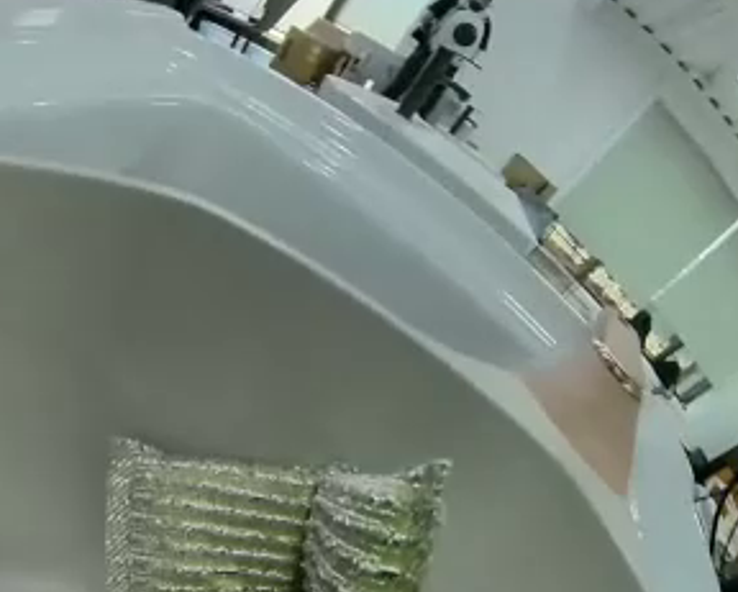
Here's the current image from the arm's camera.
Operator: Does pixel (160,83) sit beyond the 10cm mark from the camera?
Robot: Yes.
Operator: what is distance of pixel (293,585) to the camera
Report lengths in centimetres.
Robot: 8.5cm from the camera.
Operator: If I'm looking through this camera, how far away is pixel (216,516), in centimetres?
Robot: About 9.1cm from the camera.
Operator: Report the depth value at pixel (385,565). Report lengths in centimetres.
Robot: About 6.8cm.
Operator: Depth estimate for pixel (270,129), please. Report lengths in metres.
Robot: Its depth is about 0.204m.
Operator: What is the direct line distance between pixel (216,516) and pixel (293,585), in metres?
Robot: Around 0.030m.
